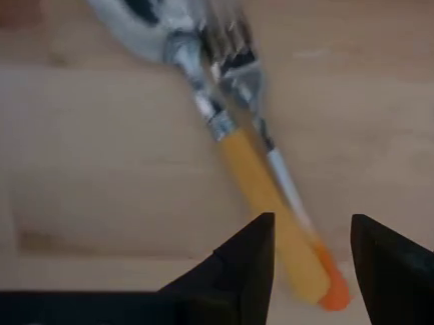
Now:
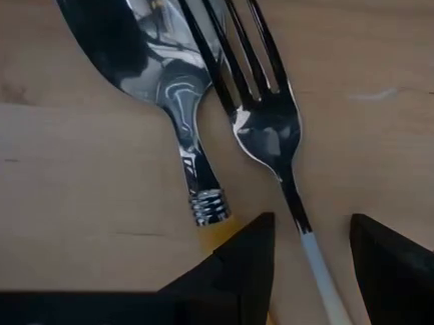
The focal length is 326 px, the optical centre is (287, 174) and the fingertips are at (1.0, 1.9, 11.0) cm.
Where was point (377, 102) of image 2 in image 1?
[317, 58]
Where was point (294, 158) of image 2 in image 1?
[260, 99]
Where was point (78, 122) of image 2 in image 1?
[107, 79]
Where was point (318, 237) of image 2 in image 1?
[283, 156]
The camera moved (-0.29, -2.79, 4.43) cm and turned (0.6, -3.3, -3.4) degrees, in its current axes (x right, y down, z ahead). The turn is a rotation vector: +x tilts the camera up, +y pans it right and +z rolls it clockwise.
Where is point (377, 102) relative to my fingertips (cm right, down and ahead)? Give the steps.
Same point in image 1: (317, 58)
Lens distortion: small
With the camera's turn undone = (317, 58) rotated by (-0.6, 3.3, 3.4) degrees = (343, 64)
Parallax in y = 64 - 102 = -38 px
Pixels from centre = 64 - 174 = -110 px
Depth = (focal length × move down - pixels from centre × move ahead) / parallax = (326 × (-2.79) - (-110) × 4.43) / (-38) = (-909.54 - (-487.3)) / (-38) = -422.24 / (-38) = 11.1 cm
Right of the camera = (x - centre x) × depth / focal length = (377 - 287) × 11.1 / 326 = 3.1 cm
Down from the camera = (y - centre y) × depth / focal length = (102 - 174) × 11.1 / 326 = -2.5 cm
Offset = (right, down, depth) - fingertips = (3.1, -2.5, 11.1) - (1.0, 1.9, 11.0) = (2.1, -4.4, 0.1) cm
If I closed now, would that point be between the fingertips? no
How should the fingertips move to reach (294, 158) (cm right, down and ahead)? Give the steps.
Same point in image 1: (260, 99)
Lens distortion: small
With the camera's turn undone = (260, 99) rotated by (-0.6, 3.3, 3.4) degrees = (283, 102)
Parallax in y = 102 - 158 = -56 px
Pixels from centre = 102 - 174 = -72 px
Depth = (focal length × move down - pixels from centre × move ahead) / parallax = (326 × (-2.79) - (-72) × 4.43) / (-56) = (-909.54 - (-318.96)) / (-56) = -590.58 / (-56) = 10.5 cm
Right of the camera = (x - centre x) × depth / focal length = (294 - 287) × 10.5 / 326 = 0.2 cm
Down from the camera = (y - centre y) × depth / focal length = (158 - 174) × 10.5 / 326 = -0.5 cm
Offset = (right, down, depth) - fingertips = (0.2, -0.5, 10.5) - (1.0, 1.9, 11.0) = (-0.8, -2.4, -0.5) cm
If I closed now, would that point be between the fingertips? no
